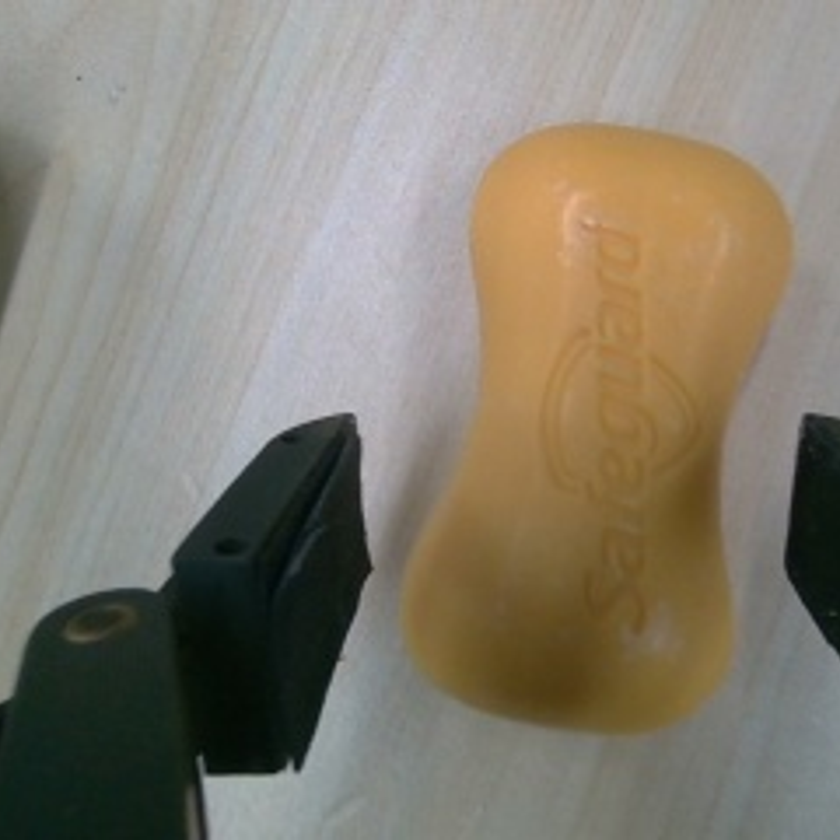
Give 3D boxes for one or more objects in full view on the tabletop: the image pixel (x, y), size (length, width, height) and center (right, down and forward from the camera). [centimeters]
- orange soap bar: [572, 572], [8.9, 4.8, 2.9], [2.8, 0.1, 12.1] cm

